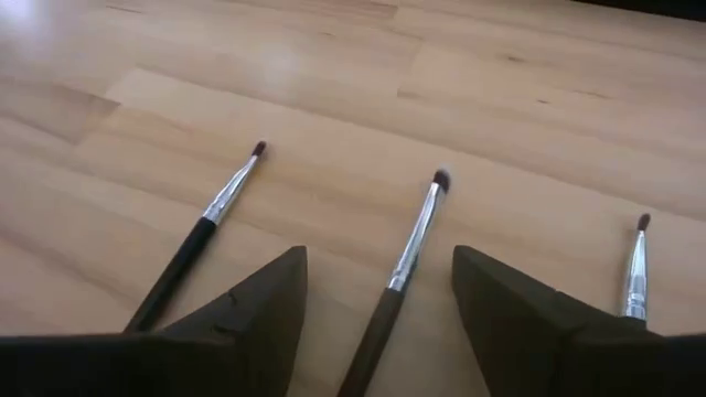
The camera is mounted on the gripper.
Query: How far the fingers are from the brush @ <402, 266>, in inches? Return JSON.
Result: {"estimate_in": 0.2}
